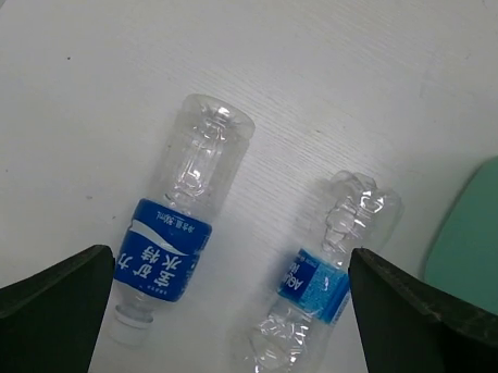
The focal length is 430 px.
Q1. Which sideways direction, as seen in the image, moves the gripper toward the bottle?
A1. left

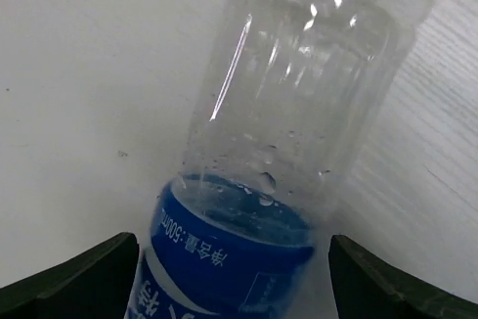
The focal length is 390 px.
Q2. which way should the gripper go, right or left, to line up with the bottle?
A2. right

